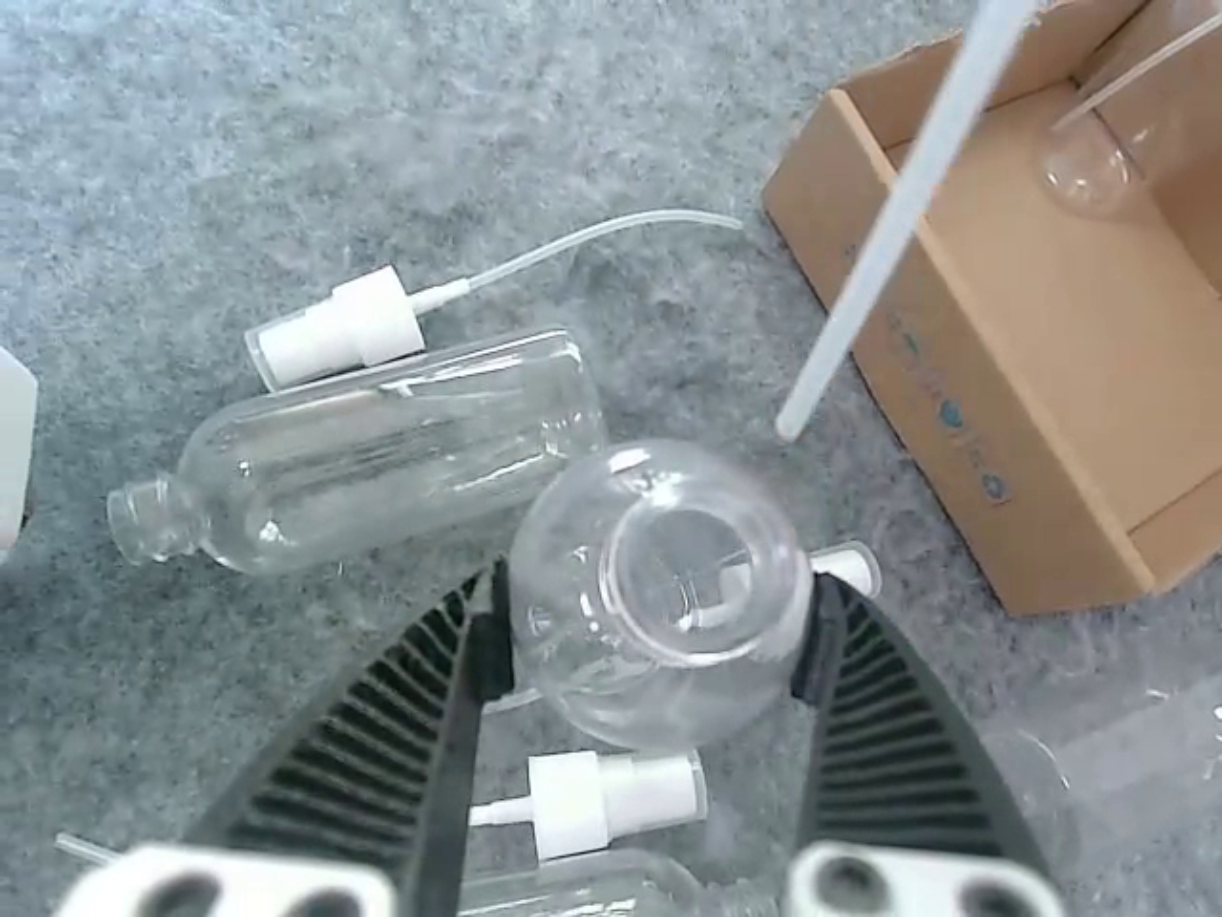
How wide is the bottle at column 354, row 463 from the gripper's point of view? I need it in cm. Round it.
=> 4 cm.
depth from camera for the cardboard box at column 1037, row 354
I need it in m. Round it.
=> 0.30 m.
